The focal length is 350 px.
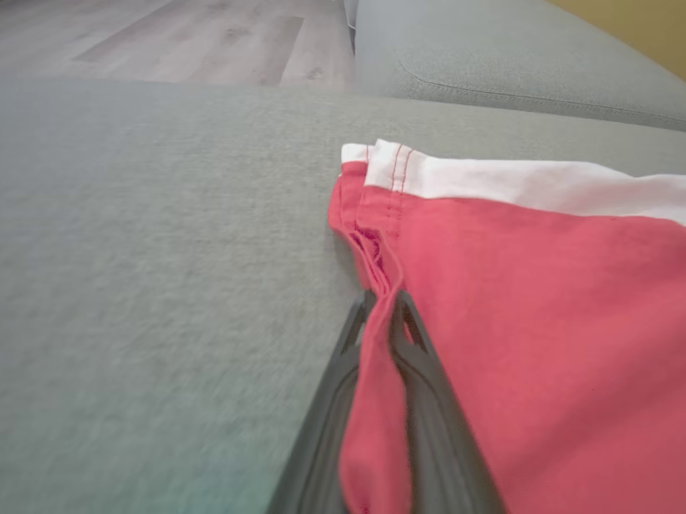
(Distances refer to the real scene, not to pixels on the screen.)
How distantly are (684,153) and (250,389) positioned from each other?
333 millimetres

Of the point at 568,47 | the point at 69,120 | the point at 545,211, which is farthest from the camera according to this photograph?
the point at 568,47

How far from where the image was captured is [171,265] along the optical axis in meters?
0.133

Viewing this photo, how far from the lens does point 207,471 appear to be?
0.087 metres

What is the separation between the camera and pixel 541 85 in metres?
0.442

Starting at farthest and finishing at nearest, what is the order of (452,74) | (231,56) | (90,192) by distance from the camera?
(231,56) > (452,74) > (90,192)

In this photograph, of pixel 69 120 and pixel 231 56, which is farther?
pixel 231 56

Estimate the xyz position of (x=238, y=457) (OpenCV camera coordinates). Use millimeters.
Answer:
(-26, 51, 89)

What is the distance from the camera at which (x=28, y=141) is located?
19.6 centimetres

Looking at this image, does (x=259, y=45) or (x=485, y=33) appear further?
(x=259, y=45)

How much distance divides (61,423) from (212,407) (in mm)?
38

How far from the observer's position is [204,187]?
167mm

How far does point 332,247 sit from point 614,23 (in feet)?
3.600

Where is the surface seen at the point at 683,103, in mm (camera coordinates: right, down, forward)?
(498, -229, 453)

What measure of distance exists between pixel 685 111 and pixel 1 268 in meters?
0.722

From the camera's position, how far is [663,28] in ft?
2.127

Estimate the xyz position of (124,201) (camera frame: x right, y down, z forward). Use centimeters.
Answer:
(-9.2, -2.3, 15.8)

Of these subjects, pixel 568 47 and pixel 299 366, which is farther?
pixel 568 47

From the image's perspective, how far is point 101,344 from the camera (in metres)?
0.110

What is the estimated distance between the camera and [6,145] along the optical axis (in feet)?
0.636

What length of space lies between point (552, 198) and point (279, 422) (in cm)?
13.9

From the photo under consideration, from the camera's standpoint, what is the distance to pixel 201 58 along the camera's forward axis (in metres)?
1.379
